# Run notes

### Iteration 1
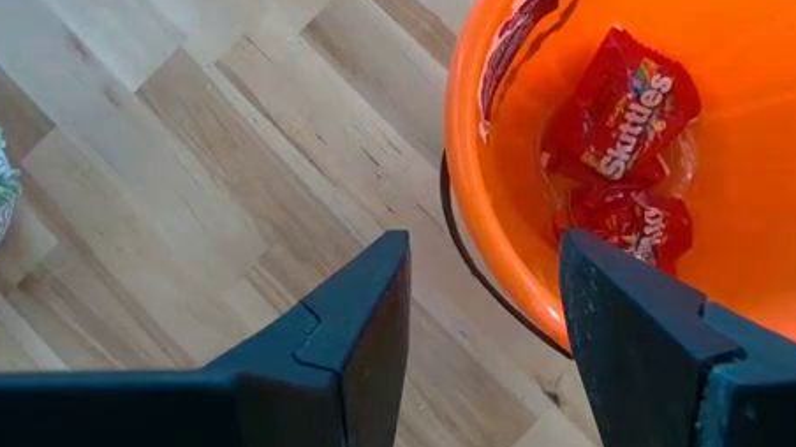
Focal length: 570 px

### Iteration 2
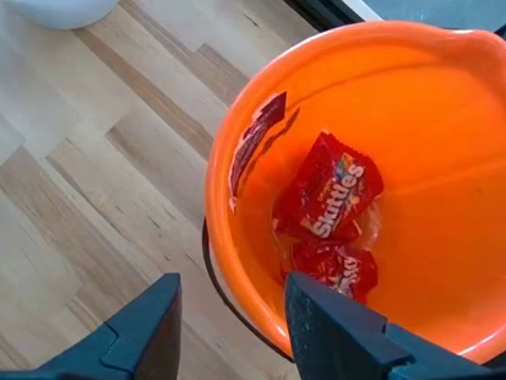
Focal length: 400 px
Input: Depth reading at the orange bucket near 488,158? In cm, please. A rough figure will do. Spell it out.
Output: twenty-one centimetres
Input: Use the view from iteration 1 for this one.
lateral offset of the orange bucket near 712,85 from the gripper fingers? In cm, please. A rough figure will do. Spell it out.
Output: thirteen centimetres to the right
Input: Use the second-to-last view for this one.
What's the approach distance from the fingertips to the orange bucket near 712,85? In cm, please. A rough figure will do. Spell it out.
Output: eighteen centimetres
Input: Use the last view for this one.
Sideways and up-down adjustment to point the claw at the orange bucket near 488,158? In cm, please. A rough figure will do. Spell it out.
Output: fourteen centimetres to the right, then one centimetre up
